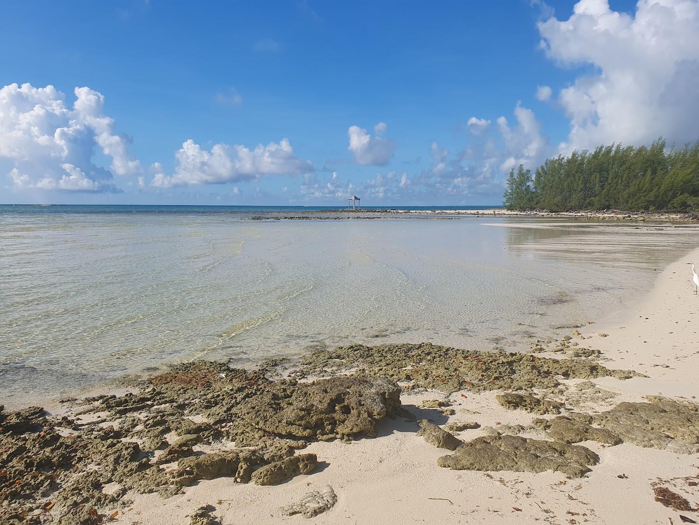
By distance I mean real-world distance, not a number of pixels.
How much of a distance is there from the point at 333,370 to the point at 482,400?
2295mm

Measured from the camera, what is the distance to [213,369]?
6445 millimetres

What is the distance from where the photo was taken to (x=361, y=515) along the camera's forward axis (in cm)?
323

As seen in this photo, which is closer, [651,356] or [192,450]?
[192,450]

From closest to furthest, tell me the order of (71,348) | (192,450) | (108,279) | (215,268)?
1. (192,450)
2. (71,348)
3. (108,279)
4. (215,268)

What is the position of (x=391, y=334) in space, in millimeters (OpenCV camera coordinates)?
(844, 1454, 8297)

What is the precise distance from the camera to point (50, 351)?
7215 mm

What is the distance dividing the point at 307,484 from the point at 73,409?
3.49 metres

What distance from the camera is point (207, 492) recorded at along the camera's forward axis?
3.51m

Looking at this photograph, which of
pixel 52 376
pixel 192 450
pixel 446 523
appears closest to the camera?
pixel 446 523

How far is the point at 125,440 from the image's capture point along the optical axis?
4324 millimetres

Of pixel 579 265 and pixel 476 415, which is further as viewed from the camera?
pixel 579 265

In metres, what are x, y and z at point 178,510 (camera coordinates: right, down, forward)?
(-1.38, 1.99, 3.29)

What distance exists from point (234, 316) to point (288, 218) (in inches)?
2592

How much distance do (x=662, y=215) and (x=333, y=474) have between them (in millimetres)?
72105

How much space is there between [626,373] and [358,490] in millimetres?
4596

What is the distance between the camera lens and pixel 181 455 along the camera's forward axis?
4012mm

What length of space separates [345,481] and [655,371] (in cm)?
507

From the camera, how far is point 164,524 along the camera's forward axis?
3148 mm

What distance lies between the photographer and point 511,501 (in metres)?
3.31

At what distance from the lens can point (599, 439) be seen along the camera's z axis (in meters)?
4.09

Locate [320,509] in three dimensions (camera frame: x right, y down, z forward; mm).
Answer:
(-237, 1979, 3297)

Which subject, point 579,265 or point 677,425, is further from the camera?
point 579,265
